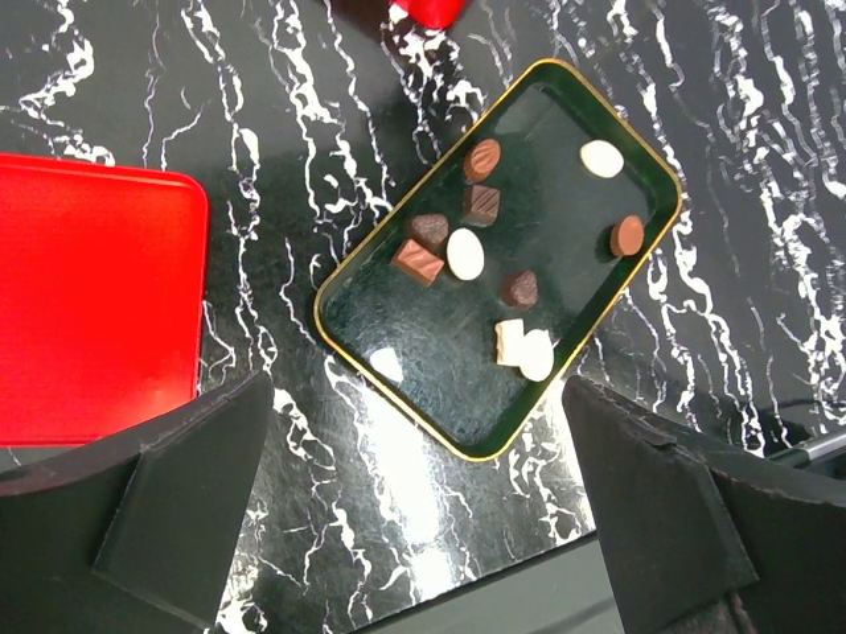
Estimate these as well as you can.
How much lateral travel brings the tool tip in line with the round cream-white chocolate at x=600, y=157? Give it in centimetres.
right: 15.4 centimetres
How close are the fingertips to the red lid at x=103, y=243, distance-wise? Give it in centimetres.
30.4 centimetres
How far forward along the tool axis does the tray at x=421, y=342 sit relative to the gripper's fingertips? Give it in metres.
0.163 metres
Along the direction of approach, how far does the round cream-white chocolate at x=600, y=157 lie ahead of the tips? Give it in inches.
12.7 inches
